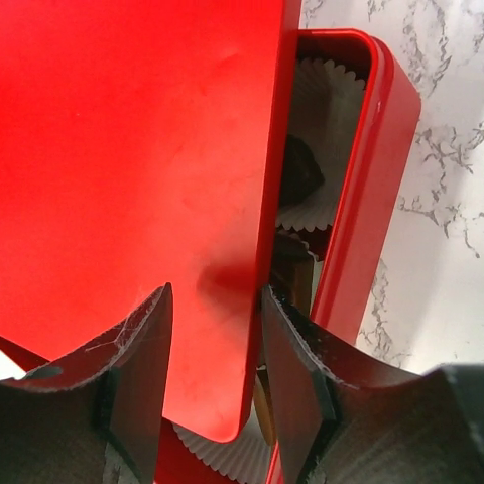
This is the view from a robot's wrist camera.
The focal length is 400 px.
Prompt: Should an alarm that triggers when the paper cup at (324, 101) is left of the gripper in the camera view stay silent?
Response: yes

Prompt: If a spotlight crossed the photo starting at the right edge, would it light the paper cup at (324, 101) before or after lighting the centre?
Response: before

